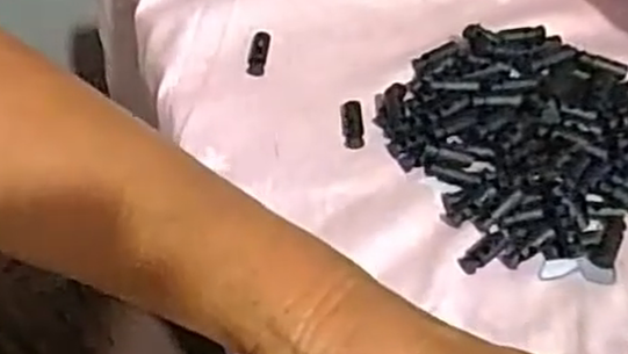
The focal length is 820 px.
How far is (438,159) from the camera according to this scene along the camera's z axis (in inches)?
16.01

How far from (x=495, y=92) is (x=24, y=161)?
239 millimetres

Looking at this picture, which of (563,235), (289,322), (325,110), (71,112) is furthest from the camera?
(325,110)

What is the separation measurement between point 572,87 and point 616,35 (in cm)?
5.8

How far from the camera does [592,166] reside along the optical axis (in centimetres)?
41.0

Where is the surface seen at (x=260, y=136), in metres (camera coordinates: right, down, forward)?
(-0.027, -0.021, 0.417)

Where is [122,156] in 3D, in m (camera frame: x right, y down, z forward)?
(-0.067, -0.007, 0.285)

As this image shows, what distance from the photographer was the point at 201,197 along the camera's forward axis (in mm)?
274

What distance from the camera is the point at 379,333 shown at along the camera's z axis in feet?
0.773

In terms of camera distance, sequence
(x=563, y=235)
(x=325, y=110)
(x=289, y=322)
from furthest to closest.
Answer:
(x=325, y=110), (x=563, y=235), (x=289, y=322)

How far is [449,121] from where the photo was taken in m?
0.412

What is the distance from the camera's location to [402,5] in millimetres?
464

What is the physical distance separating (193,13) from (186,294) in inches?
8.91

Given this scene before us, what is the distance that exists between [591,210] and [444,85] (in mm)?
93

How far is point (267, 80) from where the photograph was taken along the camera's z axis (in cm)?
43.3

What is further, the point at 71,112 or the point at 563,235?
the point at 563,235

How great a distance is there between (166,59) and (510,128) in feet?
0.585

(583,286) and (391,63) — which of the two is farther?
(391,63)

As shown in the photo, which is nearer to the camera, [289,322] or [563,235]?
[289,322]

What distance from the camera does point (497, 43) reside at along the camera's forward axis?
0.435 meters

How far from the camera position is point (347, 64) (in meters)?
0.441

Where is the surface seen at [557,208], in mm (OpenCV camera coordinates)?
(110, 14, 385)

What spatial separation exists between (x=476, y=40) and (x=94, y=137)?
224mm
